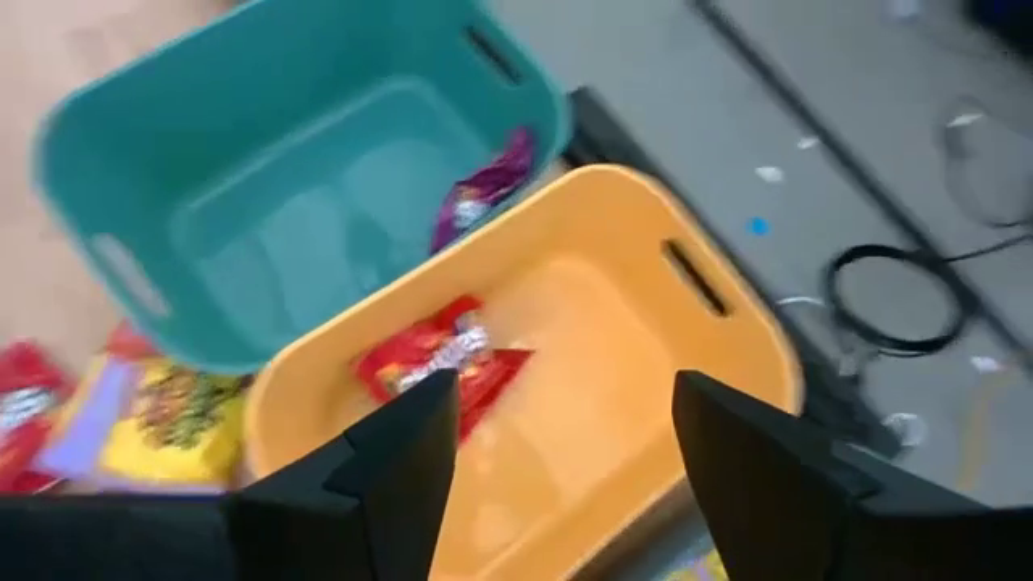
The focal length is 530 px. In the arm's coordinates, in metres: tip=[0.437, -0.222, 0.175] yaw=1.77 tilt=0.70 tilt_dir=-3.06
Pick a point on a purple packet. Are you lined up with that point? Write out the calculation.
Purple packet: pixel (483, 184)
Going straight down, the gripper lands at: (504, 436)
Error right in the picture ~ -0.016 m
Error up in the picture ~ 0.123 m
Picture right, in the arm's axes = (cos(yaw), sin(yaw)) = (cos(1.77), sin(1.77)) = (-0.198, 0.980)
Picture up, in the arm's axes = (-sin(yaw), cos(yaw)) = (-0.980, -0.198)
Move = error right * picture right + error up * picture up = -0.016 * (-0.198, 0.980) + 0.123 * (-0.980, -0.198) = (-0.117, -0.040) m
Target = tip + move = (0.437, -0.222) + (-0.117, -0.040) = (0.320, -0.262) m
Distance to move = sqrt((-0.117)**2 + (-0.040)**2) = 0.124 m
Lined up (within 0.02 m)? 0.124 >= 0.02, so no
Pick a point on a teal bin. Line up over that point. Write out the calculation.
Teal bin: pixel (112, 137)
Going straight down, the gripper lands at: (504, 436)
Error right in the picture ~ -0.184 m
Error up in the picture ~ 0.122 m
Picture right, in the arm's axes = (cos(yaw), sin(yaw)) = (cos(1.77), sin(1.77)) = (-0.198, 0.980)
Picture up, in the arm's axes = (-sin(yaw), cos(yaw)) = (-0.980, -0.198)
Move = error right * picture right + error up * picture up = -0.184 * (-0.198, 0.980) + 0.122 * (-0.980, -0.198) = (-0.083, -0.204) m
Target = tip + move = (0.437, -0.222) + (-0.083, -0.204) = (0.354, -0.426) m
Distance to move = sqrt((-0.083)**2 + (-0.204)**2) = 0.220 m
Already lined up (within 0.02 m)? 0.220 >= 0.02, so no
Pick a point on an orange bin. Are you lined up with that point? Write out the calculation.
Orange bin: pixel (735, 349)
Going straight down, the gripper lands at: (504, 436)
Error right in the picture ~ 0.105 m
Error up in the picture ~ 0.037 m
Picture right, in the arm's axes = (cos(yaw), sin(yaw)) = (cos(1.77), sin(1.77)) = (-0.198, 0.980)
Picture up, in the arm's axes = (-sin(yaw), cos(yaw)) = (-0.980, -0.198)
Move = error right * picture right + error up * picture up = 0.105 * (-0.198, 0.980) + 0.037 * (-0.980, -0.198) = (-0.057, 0.096) m
Target = tip + move = (0.437, -0.222) + (-0.057, 0.096) = (0.380, -0.126) m
Distance to move = sqrt((-0.057)**2 + 0.096**2) = 0.112 m
Lined up (within 0.02 m)? 0.112 >= 0.02, so no
